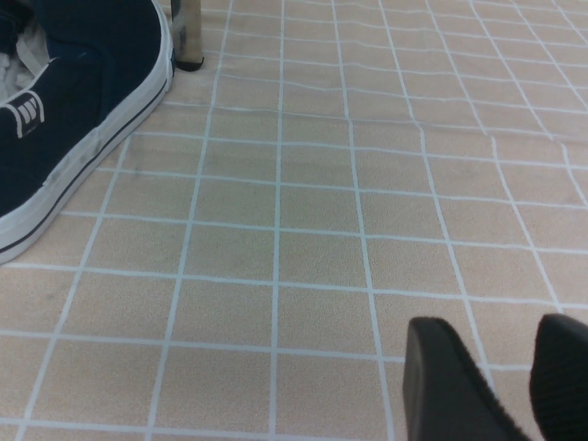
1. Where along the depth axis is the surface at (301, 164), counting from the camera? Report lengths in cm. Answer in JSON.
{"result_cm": 38.8}
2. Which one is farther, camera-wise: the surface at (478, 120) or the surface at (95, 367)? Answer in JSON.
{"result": "surface at (478, 120)"}
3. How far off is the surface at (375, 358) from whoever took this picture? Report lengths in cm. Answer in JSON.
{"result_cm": 27.5}
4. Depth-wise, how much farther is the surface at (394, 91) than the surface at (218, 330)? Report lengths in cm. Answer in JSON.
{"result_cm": 19.6}
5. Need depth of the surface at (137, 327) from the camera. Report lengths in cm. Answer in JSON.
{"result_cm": 27.6}
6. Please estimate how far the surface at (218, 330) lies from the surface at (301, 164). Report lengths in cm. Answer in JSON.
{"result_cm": 15.1}
